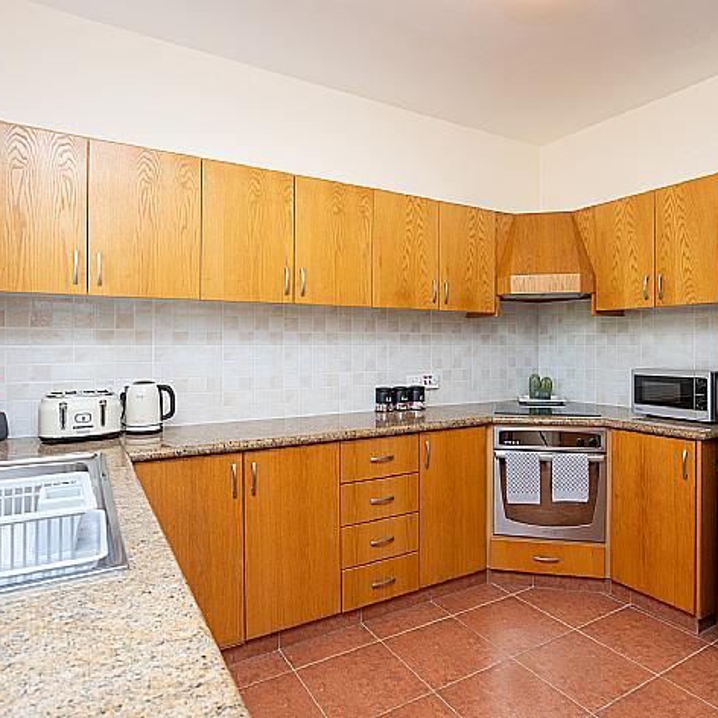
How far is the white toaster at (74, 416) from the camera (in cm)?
233.6
